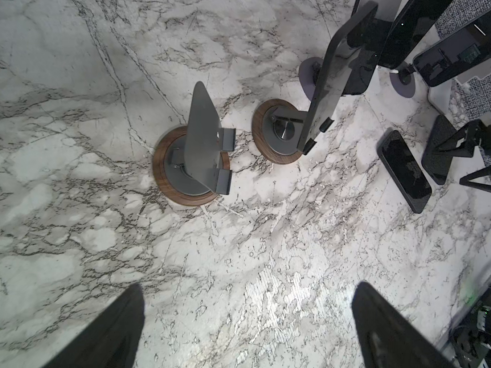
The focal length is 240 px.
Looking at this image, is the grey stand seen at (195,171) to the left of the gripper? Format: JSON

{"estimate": true}

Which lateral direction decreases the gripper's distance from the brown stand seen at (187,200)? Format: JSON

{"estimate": "left"}

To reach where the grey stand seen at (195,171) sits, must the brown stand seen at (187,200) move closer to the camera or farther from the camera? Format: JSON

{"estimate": "closer"}

